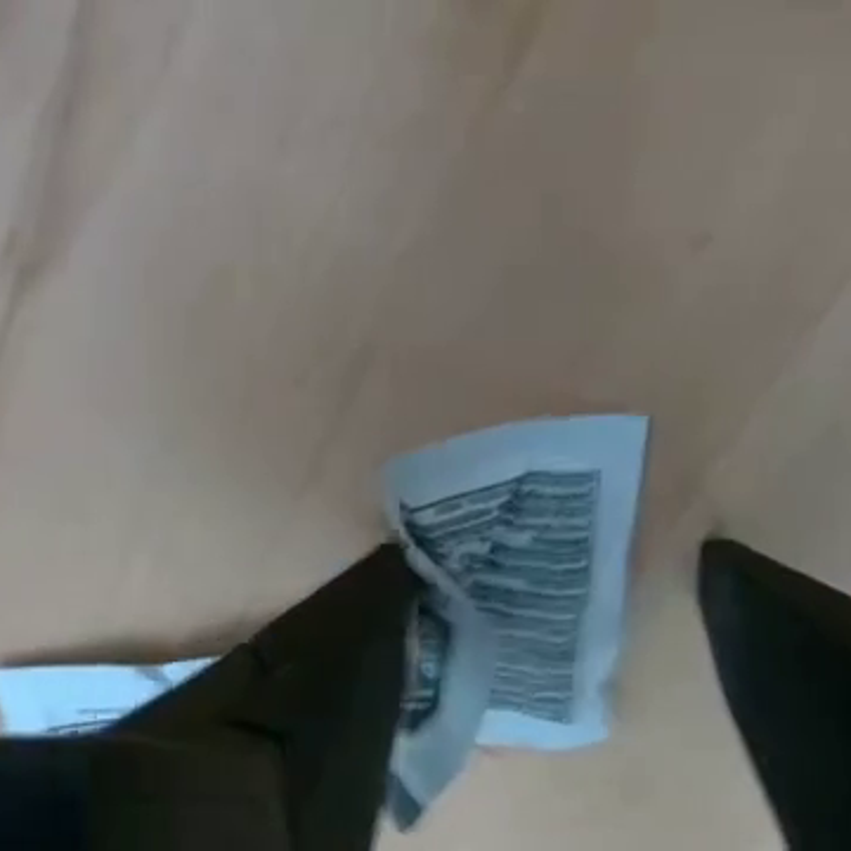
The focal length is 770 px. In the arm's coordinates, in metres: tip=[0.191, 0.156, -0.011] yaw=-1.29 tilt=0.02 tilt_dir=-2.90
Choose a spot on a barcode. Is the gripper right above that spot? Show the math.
Barcode: pixel (504, 533)
Spot straight below the gripper: (552, 567)
Error right in the image ≈ -0.007 m
Error up in the image ≈ 0.008 m
Image right, in the arm's axes = (cos(yaw), sin(yaw)) = (cos(-1.29), sin(-1.29)) = (0.277, -0.961)
Image up, in the arm's axes = (-sin(yaw), cos(yaw)) = (0.961, 0.277)
Move = error right · image right + error up · image up = -0.007 · (0.277, -0.961) + 0.008 · (0.961, 0.277) = (0.006, 0.009) m
New position = tip + move = (0.191, 0.156) + (0.006, 0.009) = (0.197, 0.165) m
Distance to move = √(0.006² + 0.009²) = 0.011 m
Lined up (within 0.02 m)? 0.011 < 0.02, so yes
